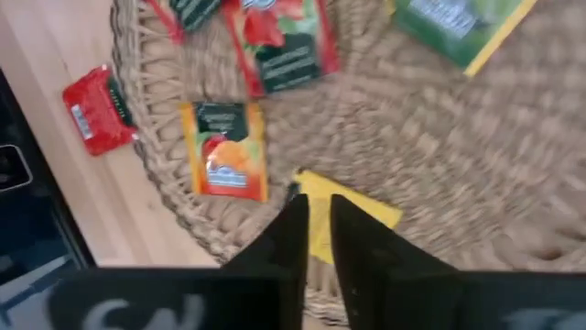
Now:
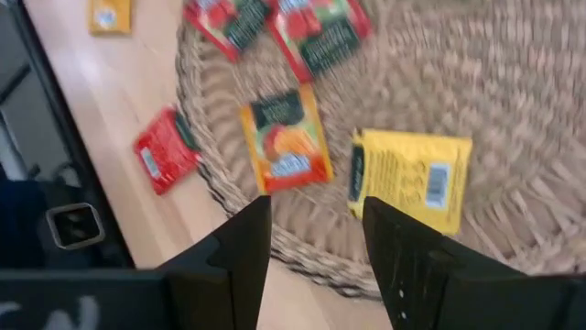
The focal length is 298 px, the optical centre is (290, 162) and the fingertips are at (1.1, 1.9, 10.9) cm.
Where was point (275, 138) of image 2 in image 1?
[214, 148]
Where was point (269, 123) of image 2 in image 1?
[210, 131]
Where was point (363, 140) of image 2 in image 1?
[302, 178]
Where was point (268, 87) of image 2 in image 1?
[216, 85]
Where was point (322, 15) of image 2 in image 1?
[287, 29]
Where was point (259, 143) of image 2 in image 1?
[198, 145]
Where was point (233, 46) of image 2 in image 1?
[179, 22]
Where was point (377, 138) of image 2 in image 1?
[315, 182]
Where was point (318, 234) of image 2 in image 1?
[245, 241]
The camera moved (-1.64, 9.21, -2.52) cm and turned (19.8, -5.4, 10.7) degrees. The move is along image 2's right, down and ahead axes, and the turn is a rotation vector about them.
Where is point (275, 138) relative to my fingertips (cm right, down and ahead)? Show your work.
Match in image 1: (214, 148)
Lens distortion: small
With the camera's turn undone = (214, 148) rotated by (-19.8, 5.4, -10.7) degrees = (249, 265)
Shift in y = 265 − 138 = 127 px
Pixels from centre = 265 − 162 = 103 px
Depth = (focal length × move down − pixels from centre × move ahead) / shift = (298 × 9.21 − 103 × (-2.52)) / 127 = (2744.58 − (-259.56)) / 127 = 3004.14 / 127 = 23.7 cm
Right of the camera = (x − centre x) × depth / focal length = (275 − 290) × 23.7 / 298 = -1.2 cm
Down from the camera = (y − centre y) × depth / focal length = (138 − 162) × 23.7 / 298 = -1.9 cm
From the fingertips = (right, down, depth) − fingertips = (-1.2, -1.9, 23.7) − (1.1, 1.9, 10.9) = (-2.3, -3.8, 12.8) cm
Between the fingers? no
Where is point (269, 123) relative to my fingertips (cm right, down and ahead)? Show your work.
Match in image 1: (210, 131)
Lens distortion: small
With the camera's turn undone = (210, 131) rotated by (-19.8, 5.4, -10.7) degrees = (243, 248)
Shift in y = 248 − 123 = 125 px
Pixels from centre = 248 − 162 = 86 px
Depth = (focal length × move down − pixels from centre × move ahead) / shift = (298 × 9.21 − 86 × (-2.52)) / 125 = (2744.58 − (-216.72)) / 125 = 2961.3 / 125 = 23.7 cm
Right of the camera = (x − centre x) × depth / focal length = (269 − 290) × 23.7 / 298 = -1.7 cm
Down from the camera = (y − centre y) × depth / focal length = (123 − 162) × 23.7 / 298 = -3.1 cm
From the fingertips = (right, down, depth) − fingertips = (-1.7, -3.1, 23.7) − (1.1, 1.9, 10.9) = (-2.8, -5.0, 12.8) cm
Between the fingers? no
